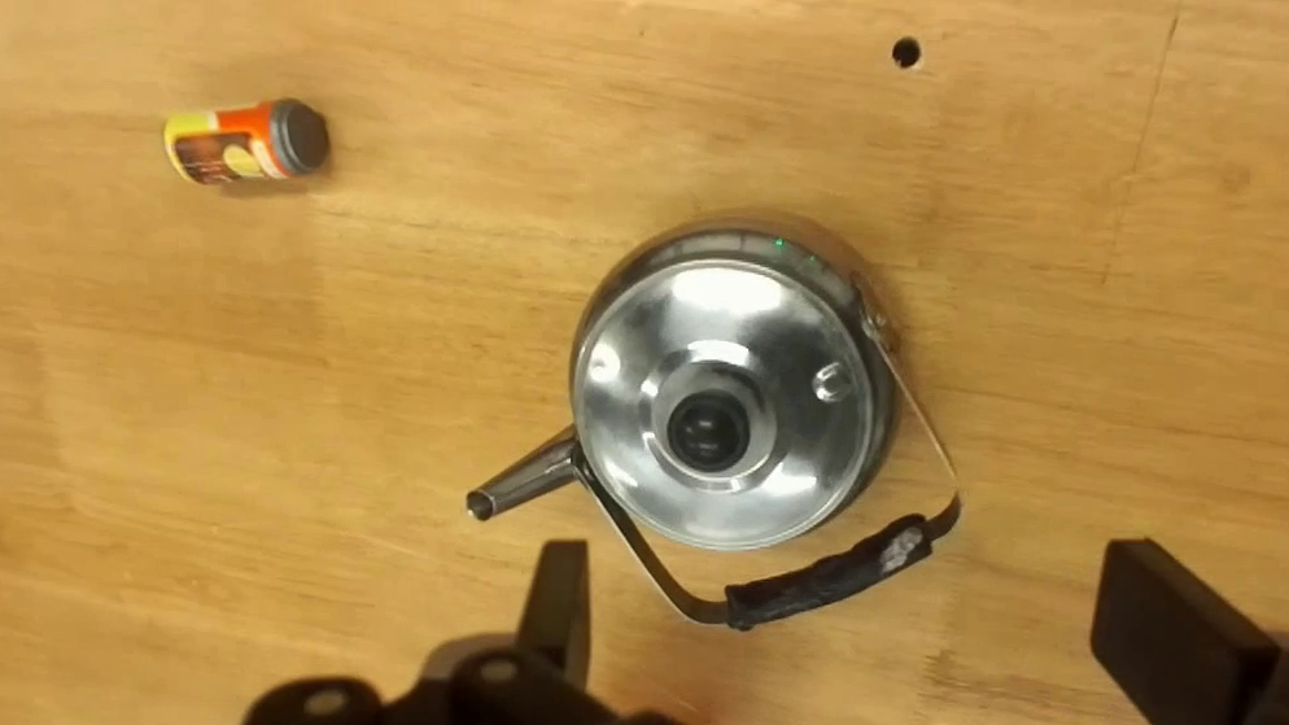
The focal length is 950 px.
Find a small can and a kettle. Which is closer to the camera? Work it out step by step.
Small can: at (265, 143), depth ≈ 35.9 cm
Kettle: at (737, 372), depth ≈ 28.9 cm
Depths: 28.9 < 35.9
Closer: kettle
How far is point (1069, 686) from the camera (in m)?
0.394
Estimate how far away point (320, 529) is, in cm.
45.6
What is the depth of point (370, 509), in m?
0.445
